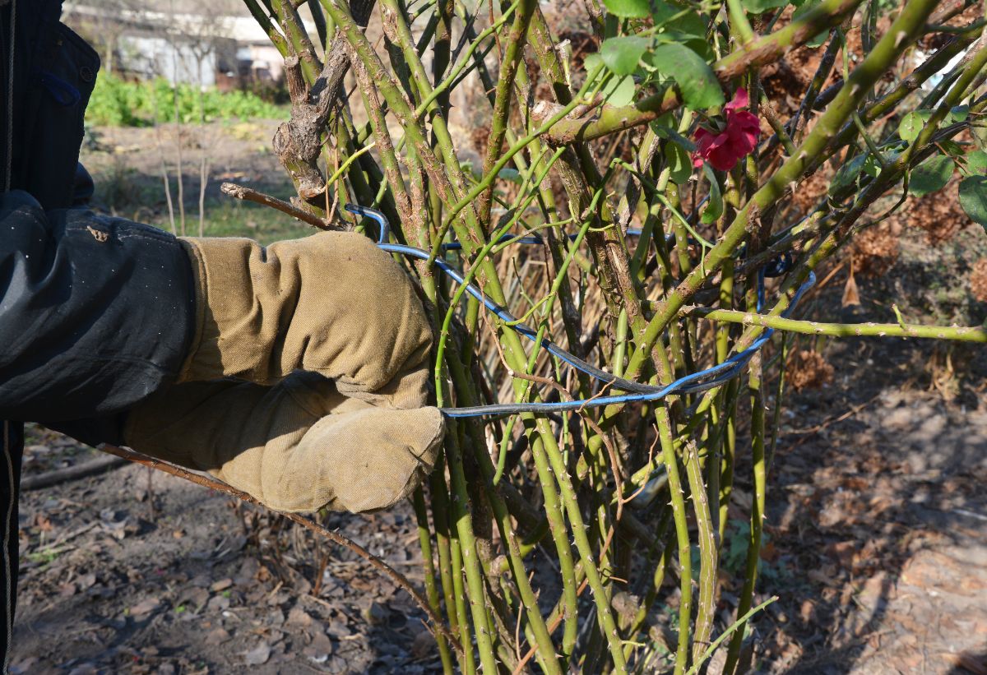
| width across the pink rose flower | 0.049 metres |
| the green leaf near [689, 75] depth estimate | 0.871 metres |
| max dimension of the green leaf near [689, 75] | 0.059 metres |
